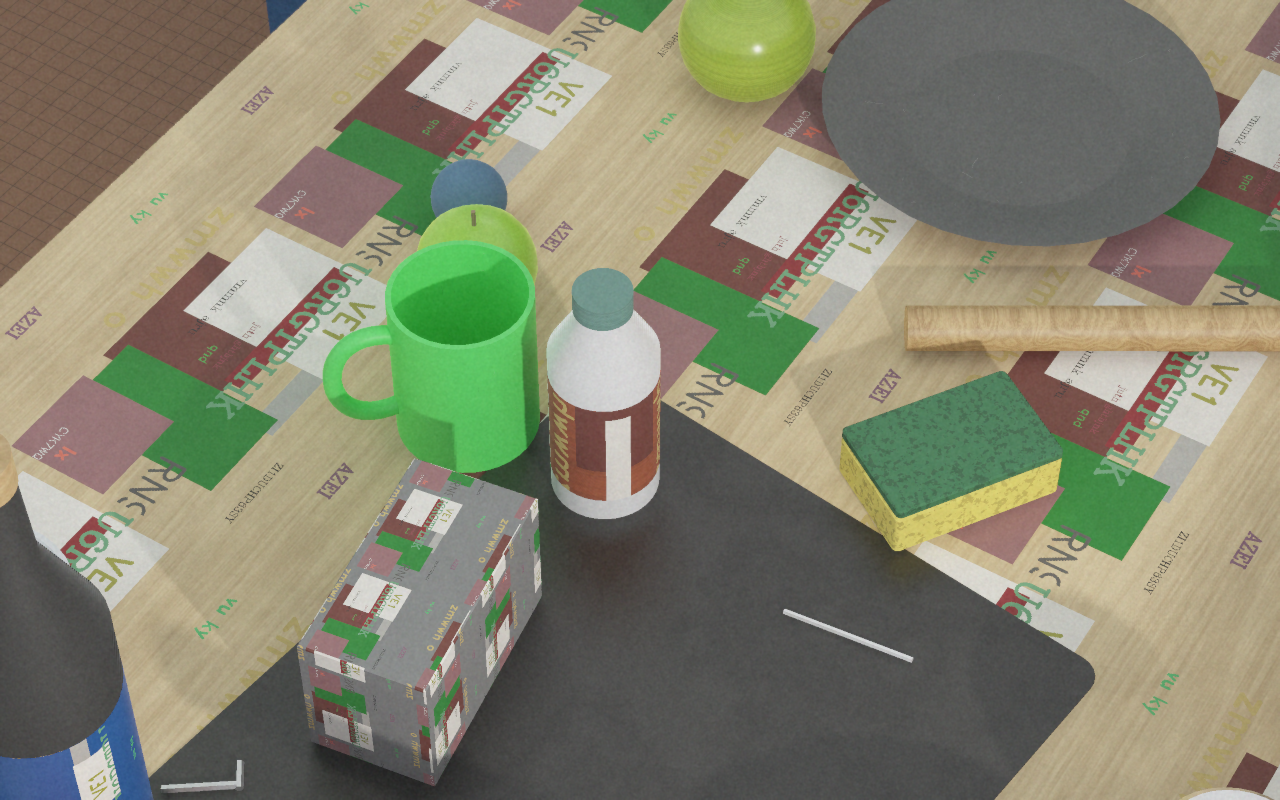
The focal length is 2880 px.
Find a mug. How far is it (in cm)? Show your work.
Position in the image: (454, 384)
Edges: (403, 442), (514, 256)
Size in the image = √((514 - 403)² + (442 - 256)²) = 217 px
Real size ≈ 11.7 cm
Depth = focal length · real size / size in the image = 2880 · 11.7 / 217 = 155.3 cm
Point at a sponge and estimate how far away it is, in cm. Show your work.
Position in the image: (950, 460)
Edges: (856, 495), (1043, 424)
Size in the image = √((1043 - 856)² + (495 - 424)²) = 200 px
Real size ≈ 10.3 cm
Depth = focal length · real size / size in the image = 2880 · 10.3 / 200 = 148.3 cm
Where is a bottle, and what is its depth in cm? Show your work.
Position in the image: (604, 400)
Edges: (548, 393), (659, 393)
Size in the image = 659 - 548 = 111 px
Real size ≈ 5.5 cm
Depth = focal length · real size / size in the image = 2880 · 5.5 / 111 = 142.7 cm
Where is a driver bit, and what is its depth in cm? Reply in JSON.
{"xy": [848, 635], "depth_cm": 143.1}
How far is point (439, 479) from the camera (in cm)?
139.9
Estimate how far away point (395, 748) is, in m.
1.36
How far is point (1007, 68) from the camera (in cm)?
170.5
